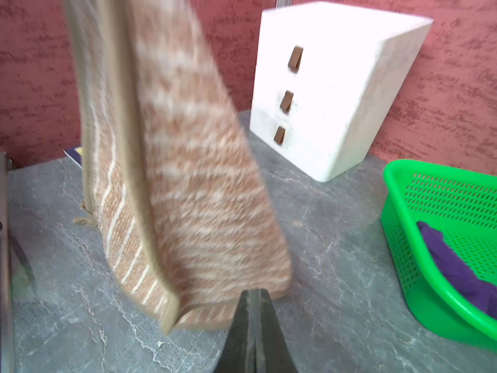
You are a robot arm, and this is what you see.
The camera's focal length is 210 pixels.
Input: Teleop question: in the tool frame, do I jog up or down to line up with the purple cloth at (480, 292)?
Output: down
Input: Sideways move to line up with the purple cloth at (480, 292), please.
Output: 9.6 inches to the right
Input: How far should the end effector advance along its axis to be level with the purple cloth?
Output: 3.6 inches
